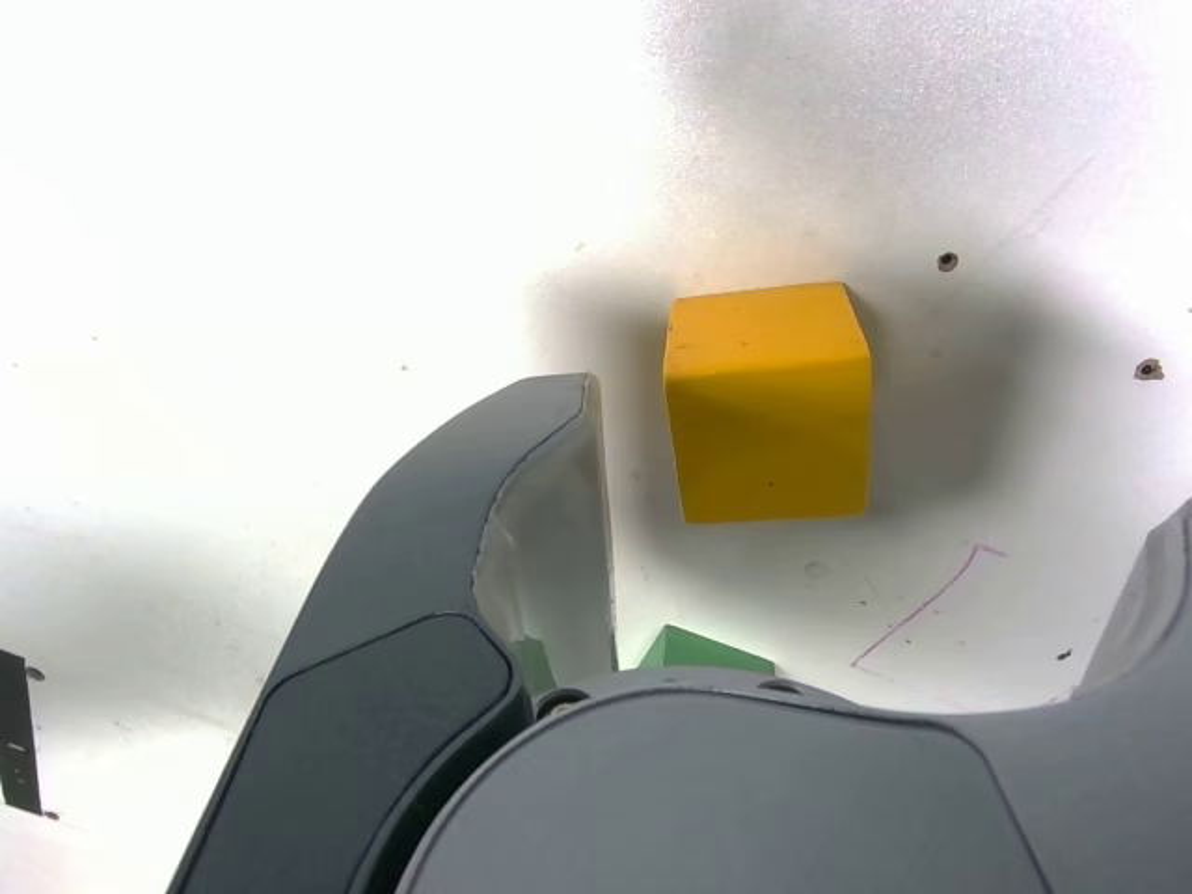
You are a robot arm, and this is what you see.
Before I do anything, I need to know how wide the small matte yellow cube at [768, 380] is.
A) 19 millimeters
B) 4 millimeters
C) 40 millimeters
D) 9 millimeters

C

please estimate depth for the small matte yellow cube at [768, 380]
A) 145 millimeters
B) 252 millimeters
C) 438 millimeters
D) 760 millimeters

A

